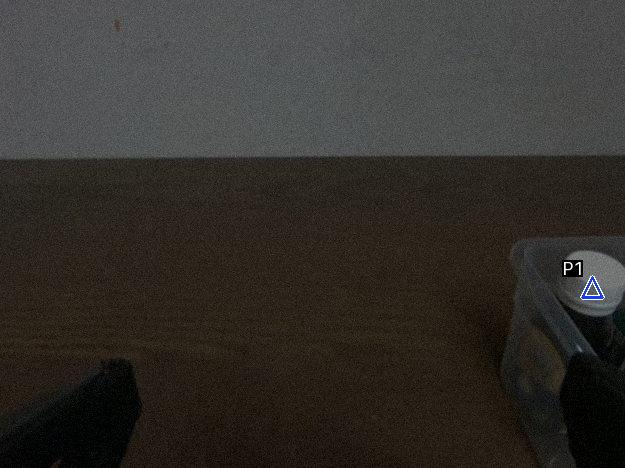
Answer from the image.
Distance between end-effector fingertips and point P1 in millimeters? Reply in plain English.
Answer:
It's 178 mm.
